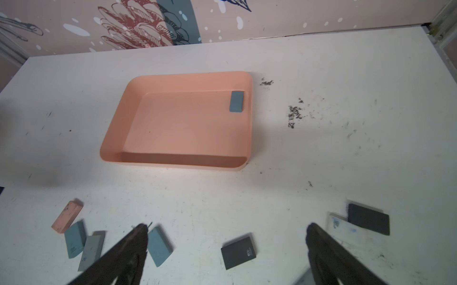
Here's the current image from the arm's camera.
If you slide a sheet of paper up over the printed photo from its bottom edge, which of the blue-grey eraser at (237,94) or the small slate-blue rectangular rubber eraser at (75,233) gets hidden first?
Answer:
The small slate-blue rectangular rubber eraser
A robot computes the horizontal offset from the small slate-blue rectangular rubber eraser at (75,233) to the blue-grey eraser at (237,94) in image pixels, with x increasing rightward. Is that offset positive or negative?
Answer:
Positive
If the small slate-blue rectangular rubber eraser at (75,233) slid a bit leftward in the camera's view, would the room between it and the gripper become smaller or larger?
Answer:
Larger
